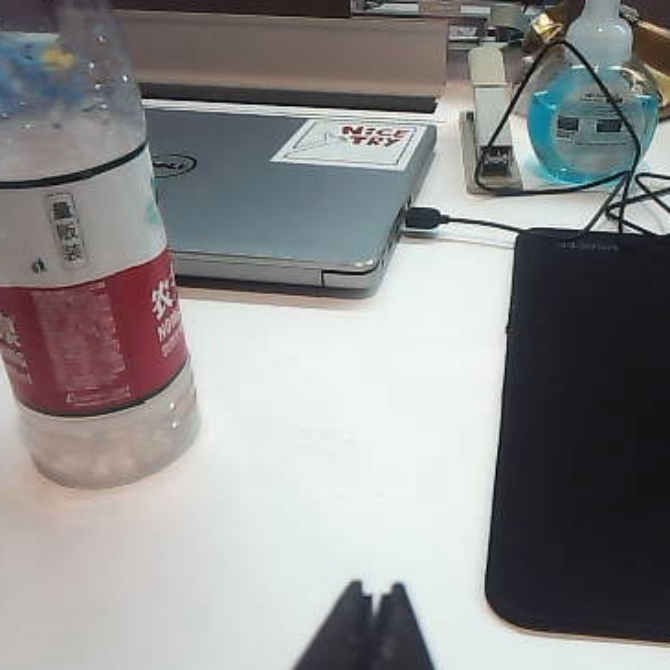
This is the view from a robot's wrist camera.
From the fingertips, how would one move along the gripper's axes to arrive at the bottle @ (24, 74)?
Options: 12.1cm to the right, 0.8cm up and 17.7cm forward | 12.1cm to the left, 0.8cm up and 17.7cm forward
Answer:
12.1cm to the left, 0.8cm up and 17.7cm forward
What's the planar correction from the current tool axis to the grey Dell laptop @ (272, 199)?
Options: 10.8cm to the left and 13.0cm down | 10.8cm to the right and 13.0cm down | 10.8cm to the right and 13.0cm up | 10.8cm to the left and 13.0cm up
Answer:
10.8cm to the left and 13.0cm down
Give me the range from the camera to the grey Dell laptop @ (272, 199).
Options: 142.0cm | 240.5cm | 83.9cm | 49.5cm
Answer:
49.5cm
